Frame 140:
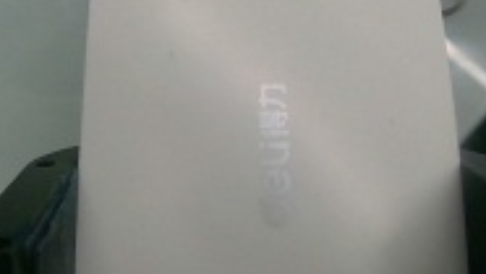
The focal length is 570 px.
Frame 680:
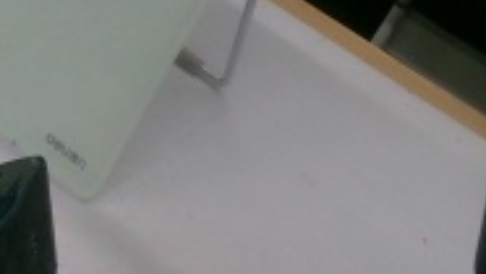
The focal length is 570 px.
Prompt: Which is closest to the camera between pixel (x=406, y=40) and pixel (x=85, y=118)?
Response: Pixel (x=85, y=118) is the nearer one.

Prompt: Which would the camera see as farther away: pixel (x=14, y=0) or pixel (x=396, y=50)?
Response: Pixel (x=396, y=50) is the more distant one.

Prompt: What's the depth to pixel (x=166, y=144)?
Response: Estimated at 11.4 in.

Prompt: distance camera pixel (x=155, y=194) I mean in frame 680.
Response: It's roughly 10.2 in from the lens.

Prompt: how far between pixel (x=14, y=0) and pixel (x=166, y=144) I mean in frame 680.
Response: It comes to 3.9 in.

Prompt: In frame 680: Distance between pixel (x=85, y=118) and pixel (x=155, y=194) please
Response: Around 2.0 in, point to point.

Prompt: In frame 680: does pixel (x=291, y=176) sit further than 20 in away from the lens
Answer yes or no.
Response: No

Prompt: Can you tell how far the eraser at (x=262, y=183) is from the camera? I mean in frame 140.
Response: Looks like 3.4 in.

